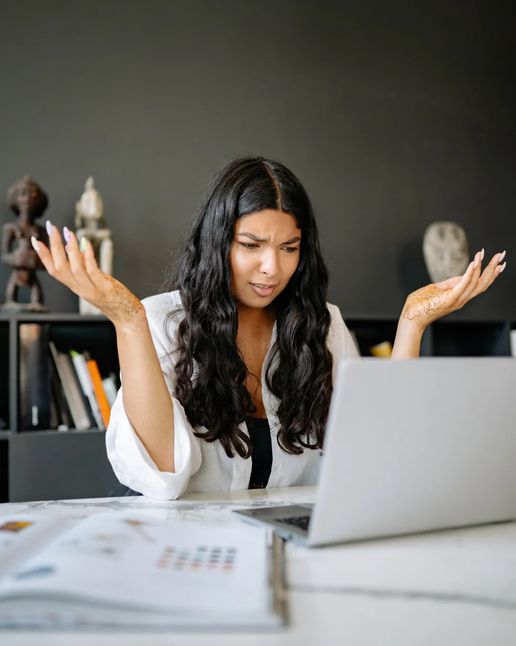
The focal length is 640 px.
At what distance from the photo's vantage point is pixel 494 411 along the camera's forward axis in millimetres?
770

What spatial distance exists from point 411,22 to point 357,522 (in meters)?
2.64

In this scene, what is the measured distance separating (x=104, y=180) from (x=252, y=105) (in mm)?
683

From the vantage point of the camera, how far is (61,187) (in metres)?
2.40

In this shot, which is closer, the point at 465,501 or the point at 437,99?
the point at 465,501

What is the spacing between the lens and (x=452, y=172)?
2.84 m

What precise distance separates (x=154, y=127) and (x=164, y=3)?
1.64ft

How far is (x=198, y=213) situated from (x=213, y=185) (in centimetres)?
8

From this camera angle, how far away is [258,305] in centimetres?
159

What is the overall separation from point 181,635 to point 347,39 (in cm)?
270

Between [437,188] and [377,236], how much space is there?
373 millimetres

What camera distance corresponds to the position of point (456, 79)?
2.87 metres

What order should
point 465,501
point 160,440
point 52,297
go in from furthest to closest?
1. point 52,297
2. point 160,440
3. point 465,501

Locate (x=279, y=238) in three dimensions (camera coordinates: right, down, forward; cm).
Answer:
(5, -20, 150)

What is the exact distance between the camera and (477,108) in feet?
9.48

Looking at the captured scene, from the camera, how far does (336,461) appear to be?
0.69 metres

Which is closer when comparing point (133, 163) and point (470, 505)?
point (470, 505)

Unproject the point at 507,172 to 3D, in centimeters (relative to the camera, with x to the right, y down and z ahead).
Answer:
(114, -69, 292)

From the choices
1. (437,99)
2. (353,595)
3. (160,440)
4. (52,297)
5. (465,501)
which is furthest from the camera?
(437,99)

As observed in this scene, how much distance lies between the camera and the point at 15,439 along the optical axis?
81.0 inches

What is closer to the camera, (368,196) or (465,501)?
(465,501)

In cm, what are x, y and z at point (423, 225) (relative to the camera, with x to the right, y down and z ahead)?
(72, -42, 279)

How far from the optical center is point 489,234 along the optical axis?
2.88 meters
